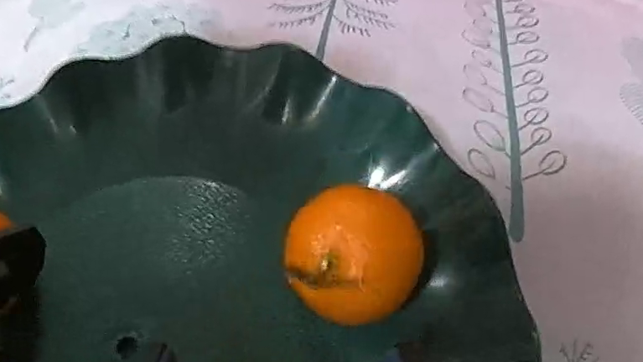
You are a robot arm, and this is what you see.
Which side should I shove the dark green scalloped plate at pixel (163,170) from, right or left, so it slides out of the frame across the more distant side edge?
left
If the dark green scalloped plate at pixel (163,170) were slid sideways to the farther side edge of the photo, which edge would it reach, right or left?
right
